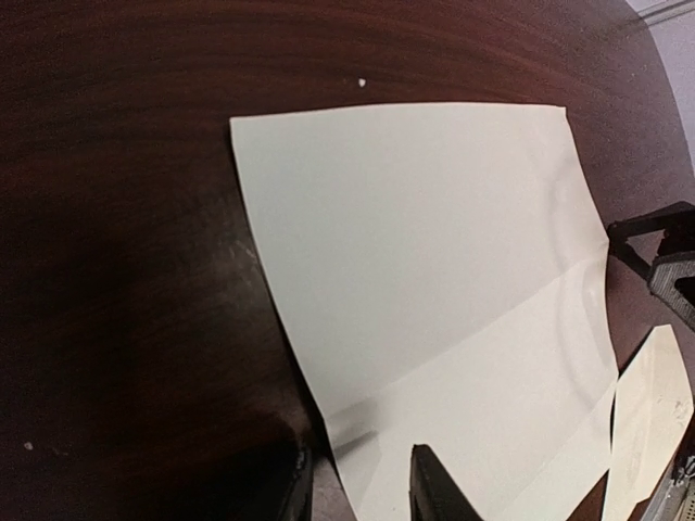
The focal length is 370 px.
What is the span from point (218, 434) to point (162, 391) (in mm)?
19

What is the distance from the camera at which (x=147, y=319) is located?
0.252 feet

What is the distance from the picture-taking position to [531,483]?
5.90 inches

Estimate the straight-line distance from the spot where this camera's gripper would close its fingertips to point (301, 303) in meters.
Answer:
0.047

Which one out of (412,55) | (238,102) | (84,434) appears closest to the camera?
(84,434)

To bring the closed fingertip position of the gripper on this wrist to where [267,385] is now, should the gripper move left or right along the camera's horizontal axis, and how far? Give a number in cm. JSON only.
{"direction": "left", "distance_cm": 2.5}

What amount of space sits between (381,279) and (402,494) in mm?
76

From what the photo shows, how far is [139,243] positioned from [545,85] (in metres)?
0.206

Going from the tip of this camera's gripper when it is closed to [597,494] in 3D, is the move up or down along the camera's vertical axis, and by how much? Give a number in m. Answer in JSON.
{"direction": "down", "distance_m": 0.116}

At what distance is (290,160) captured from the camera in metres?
0.096

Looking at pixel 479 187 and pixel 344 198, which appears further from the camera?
pixel 479 187

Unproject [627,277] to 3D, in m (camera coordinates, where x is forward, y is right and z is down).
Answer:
(0.212, 0.193, 0.004)

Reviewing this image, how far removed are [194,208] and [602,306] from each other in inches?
8.57

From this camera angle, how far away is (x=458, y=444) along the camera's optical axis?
0.124 m

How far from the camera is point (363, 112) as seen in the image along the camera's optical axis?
108 mm

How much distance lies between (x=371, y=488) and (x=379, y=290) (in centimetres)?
6.5

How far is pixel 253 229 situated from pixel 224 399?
4.4 centimetres

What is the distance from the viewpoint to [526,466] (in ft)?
0.481

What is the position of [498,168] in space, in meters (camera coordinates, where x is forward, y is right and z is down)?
(0.139, 0.058, -0.042)

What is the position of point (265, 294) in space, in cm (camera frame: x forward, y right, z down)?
(9.2, -2.3, 0.6)

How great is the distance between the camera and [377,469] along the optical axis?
0.106 meters

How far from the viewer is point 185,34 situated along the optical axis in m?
0.081

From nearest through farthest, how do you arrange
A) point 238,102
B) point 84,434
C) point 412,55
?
point 84,434
point 238,102
point 412,55

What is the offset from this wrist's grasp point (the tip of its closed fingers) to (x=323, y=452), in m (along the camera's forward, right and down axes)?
(0.005, -0.011, 0.000)

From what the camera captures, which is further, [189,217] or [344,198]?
[344,198]

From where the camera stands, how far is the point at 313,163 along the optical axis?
0.099m
